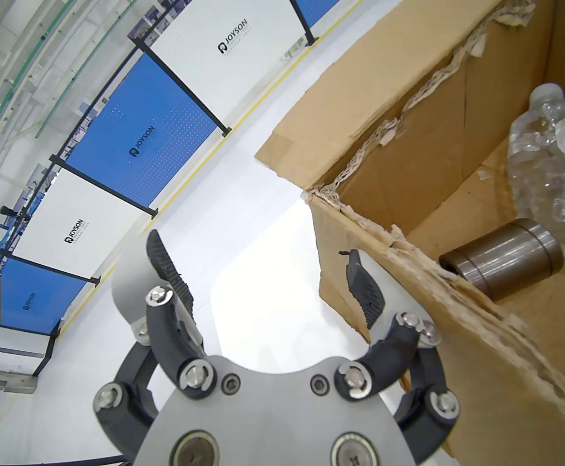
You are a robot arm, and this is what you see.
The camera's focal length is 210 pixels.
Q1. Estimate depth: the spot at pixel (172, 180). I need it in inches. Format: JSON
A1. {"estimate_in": 102.9}

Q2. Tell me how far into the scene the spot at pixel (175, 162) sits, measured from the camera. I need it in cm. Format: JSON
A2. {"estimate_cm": 249.8}

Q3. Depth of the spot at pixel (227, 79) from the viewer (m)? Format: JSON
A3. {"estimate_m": 2.194}

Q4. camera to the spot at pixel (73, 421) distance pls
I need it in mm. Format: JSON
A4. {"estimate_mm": 1800}

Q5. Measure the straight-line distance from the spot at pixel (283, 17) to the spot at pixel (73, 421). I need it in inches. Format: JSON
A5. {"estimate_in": 178.8}

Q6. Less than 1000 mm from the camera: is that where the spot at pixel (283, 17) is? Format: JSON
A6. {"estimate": false}

